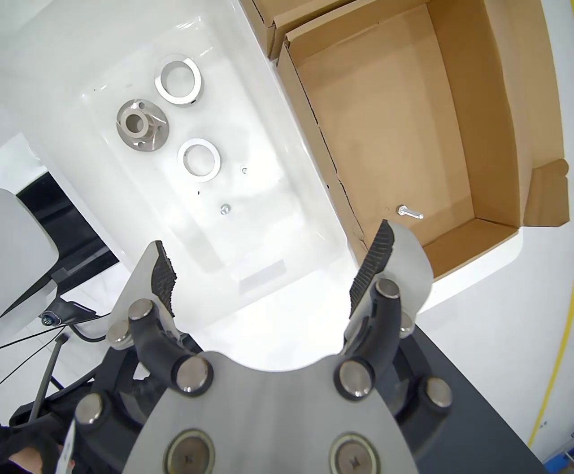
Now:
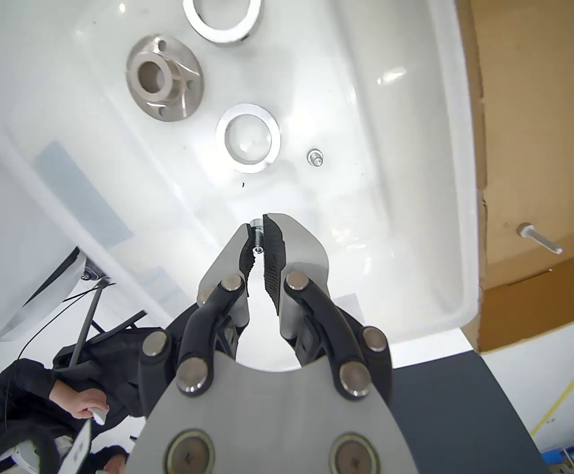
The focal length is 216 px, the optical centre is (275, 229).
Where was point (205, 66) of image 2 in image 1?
[169, 117]
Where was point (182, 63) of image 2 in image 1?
[154, 116]
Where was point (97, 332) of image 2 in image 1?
[56, 389]
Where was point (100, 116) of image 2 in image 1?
[94, 150]
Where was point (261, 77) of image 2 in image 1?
[205, 123]
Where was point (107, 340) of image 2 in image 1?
[68, 394]
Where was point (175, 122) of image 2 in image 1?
[149, 152]
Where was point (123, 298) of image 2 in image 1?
[82, 352]
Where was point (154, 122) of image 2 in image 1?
[135, 152]
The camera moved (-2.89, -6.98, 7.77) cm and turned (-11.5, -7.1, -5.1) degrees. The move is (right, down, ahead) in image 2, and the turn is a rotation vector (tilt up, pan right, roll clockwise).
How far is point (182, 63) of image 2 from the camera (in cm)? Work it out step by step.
In image 1: (154, 116)
Lens distortion: too large to triangulate
Estimated depth: about 14.3 cm
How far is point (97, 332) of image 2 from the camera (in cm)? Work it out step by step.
In image 1: (56, 389)
Lens distortion: too large to triangulate
Estimated depth: about 99.5 cm
